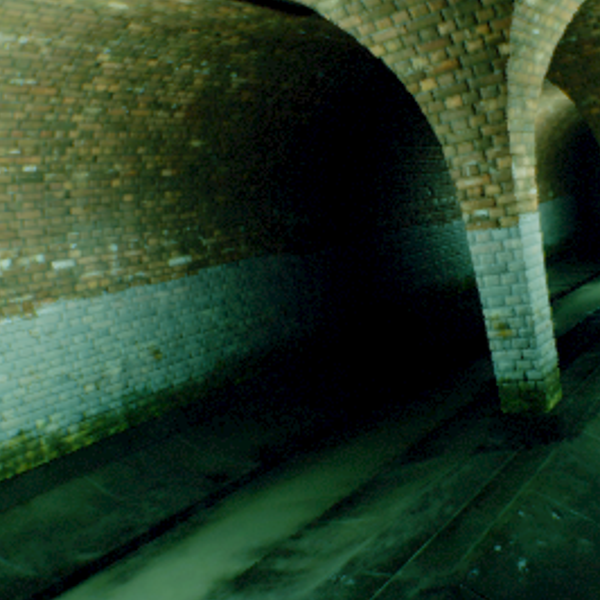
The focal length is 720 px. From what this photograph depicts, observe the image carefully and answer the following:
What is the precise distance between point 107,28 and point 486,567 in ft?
19.3

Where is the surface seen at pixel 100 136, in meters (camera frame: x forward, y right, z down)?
(8.28, -2.09, -1.77)

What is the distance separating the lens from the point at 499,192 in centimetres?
565

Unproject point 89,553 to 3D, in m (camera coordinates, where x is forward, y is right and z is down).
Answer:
(6.67, -1.79, 2.23)

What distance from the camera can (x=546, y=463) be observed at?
17.3ft

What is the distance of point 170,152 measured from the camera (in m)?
9.17

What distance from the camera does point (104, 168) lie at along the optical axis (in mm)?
8520

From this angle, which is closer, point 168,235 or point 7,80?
point 7,80

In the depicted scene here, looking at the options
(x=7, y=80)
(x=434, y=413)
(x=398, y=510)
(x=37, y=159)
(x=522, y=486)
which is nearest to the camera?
(x=522, y=486)

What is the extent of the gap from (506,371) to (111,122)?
16.7 feet

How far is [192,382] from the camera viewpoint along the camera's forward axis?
9555 mm

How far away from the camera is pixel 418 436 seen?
8.31m

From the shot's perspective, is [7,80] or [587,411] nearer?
[587,411]

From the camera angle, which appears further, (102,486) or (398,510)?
(102,486)

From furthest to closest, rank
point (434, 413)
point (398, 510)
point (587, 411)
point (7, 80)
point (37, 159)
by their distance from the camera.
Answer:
point (434, 413) > point (37, 159) > point (7, 80) > point (587, 411) > point (398, 510)

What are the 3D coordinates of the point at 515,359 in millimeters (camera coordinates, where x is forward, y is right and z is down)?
(5862, 1828, 507)

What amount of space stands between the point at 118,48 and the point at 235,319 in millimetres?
3980

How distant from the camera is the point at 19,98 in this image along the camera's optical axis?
731cm

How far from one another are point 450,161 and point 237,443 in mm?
4717

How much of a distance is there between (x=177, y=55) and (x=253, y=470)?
15.1 feet

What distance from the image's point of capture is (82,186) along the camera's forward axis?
27.5ft

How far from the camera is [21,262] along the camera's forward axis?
791cm

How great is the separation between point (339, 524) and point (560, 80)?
6.83 meters
